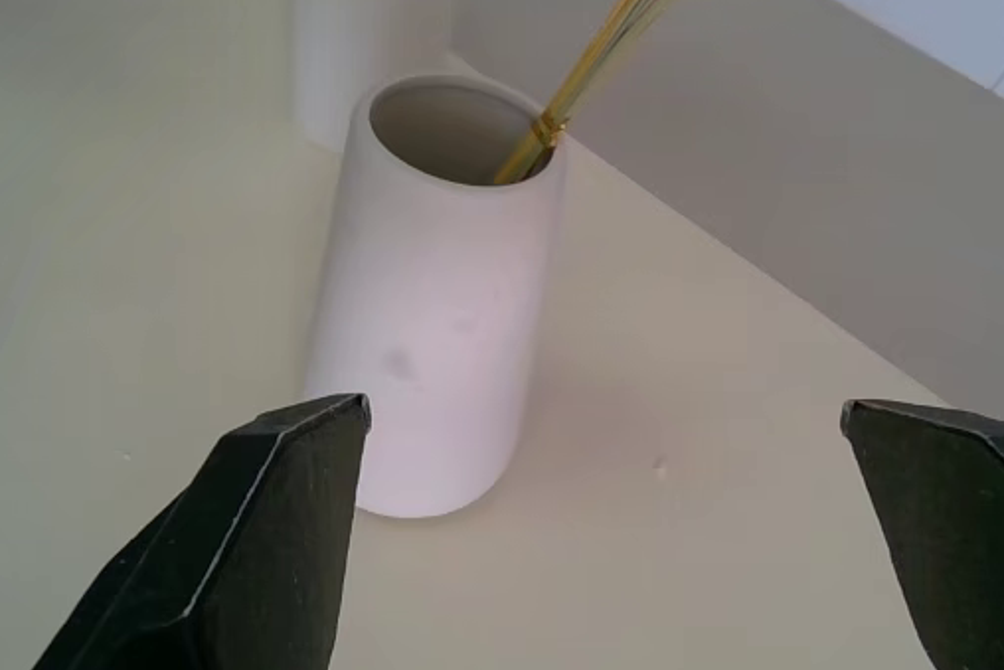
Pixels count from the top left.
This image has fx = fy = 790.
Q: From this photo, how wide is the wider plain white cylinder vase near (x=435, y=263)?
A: 0.062m
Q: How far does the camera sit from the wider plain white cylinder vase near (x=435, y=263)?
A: 0.197m
